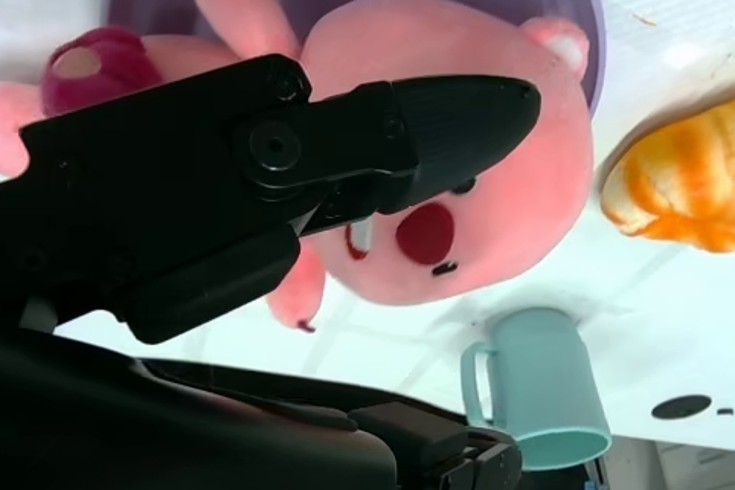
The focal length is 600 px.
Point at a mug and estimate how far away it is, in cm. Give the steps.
Position in the image: (537, 382)
Endpoints: (507, 314), (551, 468)
Span in pixels = √((551 - 507)² + (468 - 314)²) = 160 px
True span ≈ 11.4 cm
Depth = focal length · true span / span in pixels = 600 · 11.4 / 160 = 42.8 cm
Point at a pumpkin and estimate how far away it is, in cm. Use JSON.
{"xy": [722, 167], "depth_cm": 27.3}
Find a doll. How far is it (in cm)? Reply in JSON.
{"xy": [523, 190], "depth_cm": 19.6}
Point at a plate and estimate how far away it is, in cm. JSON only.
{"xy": [584, 16], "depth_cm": 22.4}
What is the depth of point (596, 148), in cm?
30.9
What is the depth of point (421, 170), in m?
0.10
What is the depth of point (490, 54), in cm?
19.1
